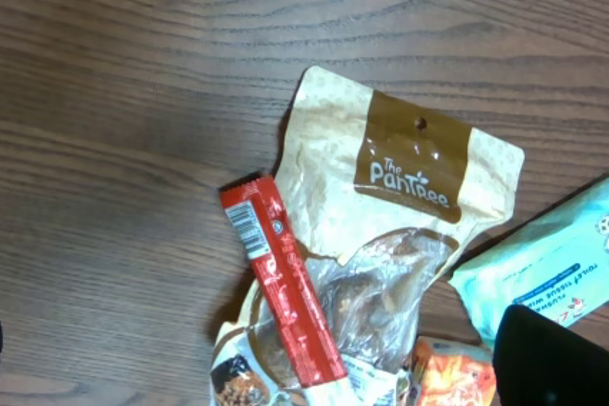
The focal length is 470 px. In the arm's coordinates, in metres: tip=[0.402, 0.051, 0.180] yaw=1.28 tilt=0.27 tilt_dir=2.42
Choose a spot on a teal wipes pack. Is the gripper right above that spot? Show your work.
Teal wipes pack: at (579, 253)
Spot straight below the gripper: (203, 158)
Gap right in the picture ≈ 0.238 m
Gap up in the picture ≈ -0.060 m
Picture right, in the arm's axes = (cos(yaw), sin(yaw)) = (cos(1.28), sin(1.28)) = (0.287, 0.958)
Picture up, in the arm's axes = (-sin(yaw), cos(yaw)) = (-0.958, 0.287)
Move = gap right × picture right + gap up × picture up = 0.238 × (0.287, 0.958) + (-0.060) × (-0.958, 0.287) = (0.126, 0.211) m
Goal = tip + move = (0.402, 0.051) + (0.126, 0.211) = (0.528, 0.262) m
Distance to move = √(0.126² + 0.211²) = 0.246 m
Lined up (within 0.02 m)? 0.246 ≥ 0.02, so no
